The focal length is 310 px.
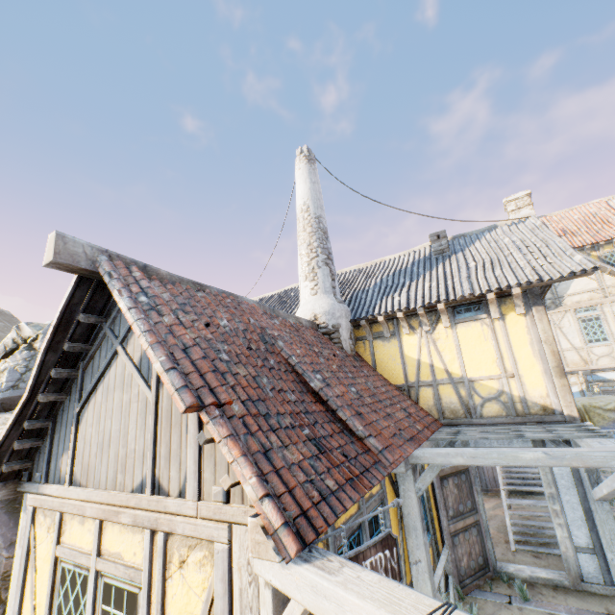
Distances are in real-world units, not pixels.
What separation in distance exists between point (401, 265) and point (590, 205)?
579 inches

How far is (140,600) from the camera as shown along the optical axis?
2770mm

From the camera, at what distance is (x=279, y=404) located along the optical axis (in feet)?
11.5

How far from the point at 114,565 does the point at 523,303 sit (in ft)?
27.6

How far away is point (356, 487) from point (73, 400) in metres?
3.82

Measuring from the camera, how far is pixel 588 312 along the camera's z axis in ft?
47.8

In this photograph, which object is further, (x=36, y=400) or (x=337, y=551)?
(x=36, y=400)

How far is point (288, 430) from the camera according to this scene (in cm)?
315

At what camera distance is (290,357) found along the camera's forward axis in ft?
15.9

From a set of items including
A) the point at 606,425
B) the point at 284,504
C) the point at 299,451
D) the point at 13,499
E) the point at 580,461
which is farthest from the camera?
the point at 606,425

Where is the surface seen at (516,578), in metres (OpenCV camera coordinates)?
(3.93, 5.10, 5.78)

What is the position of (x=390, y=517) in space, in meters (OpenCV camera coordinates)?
(1.23, 3.12, 4.56)

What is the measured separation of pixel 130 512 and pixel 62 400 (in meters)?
2.13

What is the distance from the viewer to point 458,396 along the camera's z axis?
7387mm

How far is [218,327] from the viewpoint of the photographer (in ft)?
13.7

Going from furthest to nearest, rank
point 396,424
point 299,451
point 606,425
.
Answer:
point 606,425 > point 396,424 > point 299,451

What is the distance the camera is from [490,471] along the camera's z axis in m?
11.4

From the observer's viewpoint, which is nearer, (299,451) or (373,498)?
(299,451)

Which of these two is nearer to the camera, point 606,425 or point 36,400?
point 36,400

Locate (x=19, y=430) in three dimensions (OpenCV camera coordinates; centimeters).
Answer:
(-380, 163, 406)

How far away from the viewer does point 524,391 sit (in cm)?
679

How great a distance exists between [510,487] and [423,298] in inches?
238

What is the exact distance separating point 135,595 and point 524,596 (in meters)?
6.70
